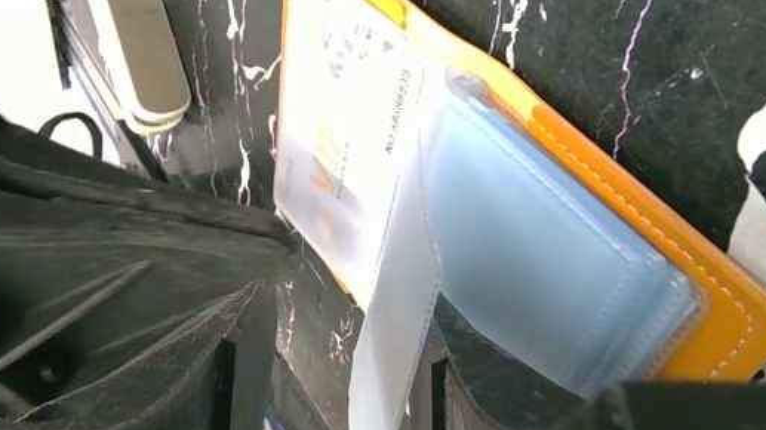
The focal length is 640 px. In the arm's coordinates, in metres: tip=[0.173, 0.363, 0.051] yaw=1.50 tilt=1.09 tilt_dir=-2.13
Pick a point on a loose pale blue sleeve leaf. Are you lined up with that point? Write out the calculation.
Loose pale blue sleeve leaf: at (400, 346)
Going straight down, the gripper lands at: (413, 268)
Offset right in the image ~ 0.003 m
Offset up in the image ~ -0.020 m
Image right, in the arm's axes = (cos(yaw), sin(yaw)) = (cos(1.50), sin(1.50)) = (0.071, 0.997)
Image up, in the arm's axes = (-sin(yaw), cos(yaw)) = (-0.997, 0.071)
Move = offset right * image right + offset up * image up = 0.003 * (0.071, 0.997) + (-0.020) * (-0.997, 0.071) = (0.020, 0.002) m
Target = tip + move = (0.173, 0.363) + (0.020, 0.002) = (0.193, 0.365) m
Distance to move = sqrt(0.020**2 + 0.002**2) = 0.02010 m
Lined up (within 0.02 m)? 0.02010 >= 0.02, so no
